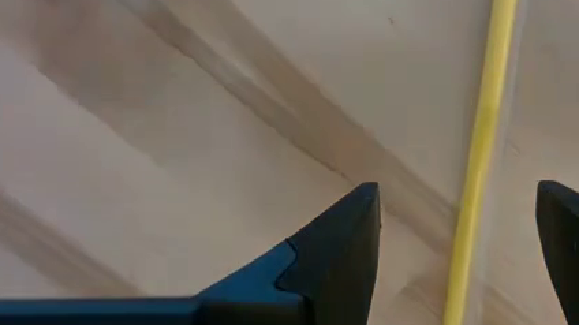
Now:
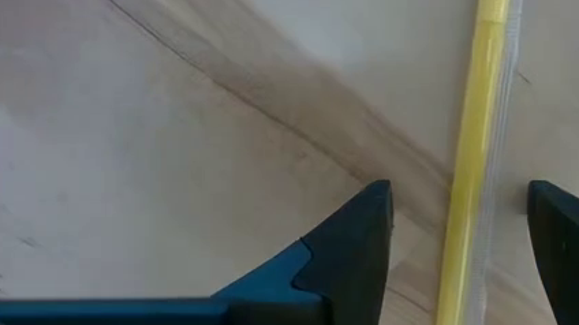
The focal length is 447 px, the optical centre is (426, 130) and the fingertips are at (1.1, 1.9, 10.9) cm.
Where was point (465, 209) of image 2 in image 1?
[468, 226]
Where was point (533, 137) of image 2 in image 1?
[520, 188]
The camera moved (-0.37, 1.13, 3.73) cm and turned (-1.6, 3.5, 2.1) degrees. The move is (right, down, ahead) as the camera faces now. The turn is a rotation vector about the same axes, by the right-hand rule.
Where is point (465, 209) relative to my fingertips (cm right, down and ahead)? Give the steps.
Match in image 1: (468, 226)
Lens distortion: small
Without the rotation = (468, 226) rotated by (1.6, -3.5, -2.1) degrees = (444, 212)
Disparity in x = 444 - 465 = -21 px
Pixels from centre = 444 - 426 = 18 px
Depth = (focal length × move right - pixels from centre × move ahead) / disparity = (447 × (-0.37) - 18 × 3.73) / (-21) = (-165.39 - 67.14) / (-21) = -232.53 / (-21) = 11.1 cm
Right of the camera = (x - centre x) × depth / focal length = (465 - 426) × 11.1 / 447 = 1.0 cm
Down from the camera = (y - centre y) × depth / focal length = (209 - 130) × 11.1 / 447 = 2.0 cm
From the fingertips = (right, down, depth) - fingertips = (1.0, 2.0, 11.1) - (1.1, 1.9, 10.9) = (-0.1, 0.1, 0.2) cm
Between the fingers? yes
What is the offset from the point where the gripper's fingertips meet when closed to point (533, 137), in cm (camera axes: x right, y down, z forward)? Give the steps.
Match in image 1: (520, 188)
Lens distortion: small
Without the rotation = (520, 188) rotated by (1.6, -3.5, -2.1) degrees = (493, 172)
Disparity in x = 493 - 533 = -40 px
Pixels from centre = 493 - 426 = 67 px
Depth = (focal length × move right - pixels from centre × move ahead) / disparity = (447 × (-0.37) - 67 × 3.73) / (-40) = (-165.39 - 249.91) / (-40) = -415.3 / (-40) = 10.4 cm
Right of the camera = (x - centre x) × depth / focal length = (533 - 426) × 10.4 / 447 = 2.5 cm
Down from the camera = (y - centre y) × depth / focal length = (137 - 130) × 10.4 / 447 = 0.2 cm
From the fingertips = (right, down, depth) - fingertips = (2.5, 0.2, 10.4) - (1.1, 1.9, 10.9) = (1.4, -1.7, -0.5) cm
Between the fingers? maybe
